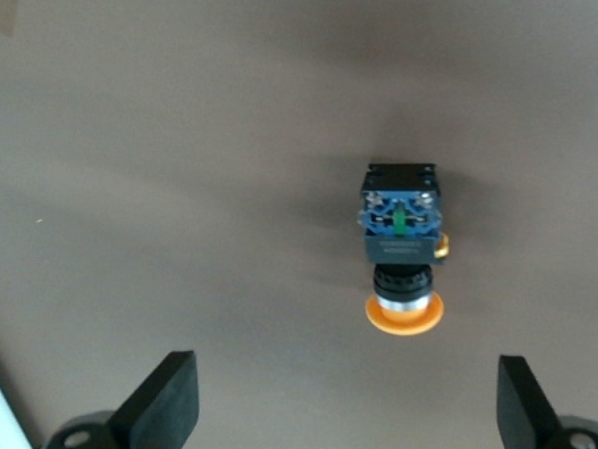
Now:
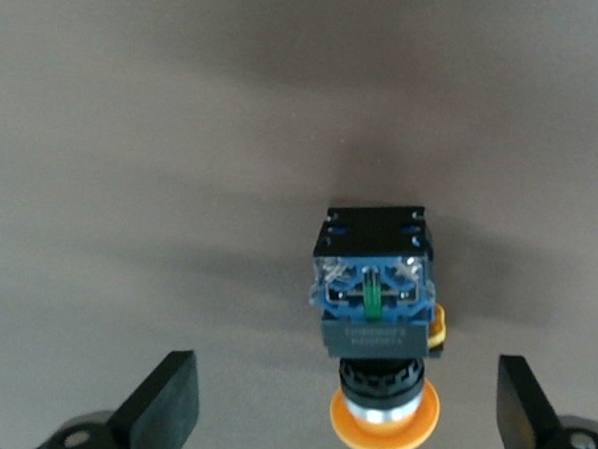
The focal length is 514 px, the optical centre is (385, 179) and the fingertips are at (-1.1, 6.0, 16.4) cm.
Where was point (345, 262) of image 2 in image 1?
[382, 195]
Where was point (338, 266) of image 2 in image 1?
[377, 198]
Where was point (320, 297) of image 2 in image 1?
[365, 219]
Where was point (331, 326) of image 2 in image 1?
[370, 240]
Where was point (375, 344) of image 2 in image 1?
[400, 253]
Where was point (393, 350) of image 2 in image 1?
[412, 258]
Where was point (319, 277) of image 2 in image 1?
[364, 205]
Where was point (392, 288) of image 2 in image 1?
[412, 213]
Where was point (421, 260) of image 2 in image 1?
[432, 194]
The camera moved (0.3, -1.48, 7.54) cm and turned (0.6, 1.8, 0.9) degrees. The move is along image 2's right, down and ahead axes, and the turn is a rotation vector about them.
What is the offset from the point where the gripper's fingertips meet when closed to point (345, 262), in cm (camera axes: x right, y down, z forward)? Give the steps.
Match in image 1: (382, 195)
Lens distortion: small
Without the rotation = (382, 195) rotated by (-0.6, -1.8, -0.9) degrees = (366, 201)
Parallax in y = 201 − 262 = -61 px
Pixels from centre = 201 − 179 = 22 px
Depth = (focal length × move down − pixels from centre × move ahead) ÷ parallax = (514 × (-1.48) − 22 × 7.54) ÷ (-61) = (-760.72 − 165.88) ÷ (-61) = -926.6 ÷ (-61) = 15.2 cm
Right of the camera = (x − centre x) × depth ÷ focal length = (345 − 385) × 15.2 ÷ 514 = -1.2 cm
Down from the camera = (y − centre y) × depth ÷ focal length = (262 − 179) × 15.2 ÷ 514 = 2.5 cm
From the fingertips = (right, down, depth) − fingertips = (-1.2, 2.5, 15.2) − (-1.1, 6.0, 16.4) = (-0.1, -3.5, -1.2) cm
Would closing now pinch that exact spot? no
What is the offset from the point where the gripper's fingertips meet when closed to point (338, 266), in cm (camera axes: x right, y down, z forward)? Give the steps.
Match in image 1: (377, 198)
Lens distortion: small
Without the rotation = (377, 198) rotated by (-0.6, -1.8, -0.9) degrees = (361, 204)
Parallax in y = 204 − 266 = -62 px
Pixels from centre = 204 − 179 = 25 px
Depth = (focal length × move down − pixels from centre × move ahead) ÷ parallax = (514 × (-1.48) − 25 × 7.54) ÷ (-62) = (-760.72 − 188.5) ÷ (-62) = -949.22 ÷ (-62) = 15.3 cm
Right of the camera = (x − centre x) × depth ÷ focal length = (338 − 385) × 15.3 ÷ 514 = -1.4 cm
Down from the camera = (y − centre y) × depth ÷ focal length = (266 − 179) × 15.3 ÷ 514 = 2.6 cm
From the fingertips = (right, down, depth) − fingertips = (-1.4, 2.6, 15.3) − (-1.1, 6.0, 16.4) = (-0.3, -3.4, -1.1) cm
Would closing now pinch that exact spot? no
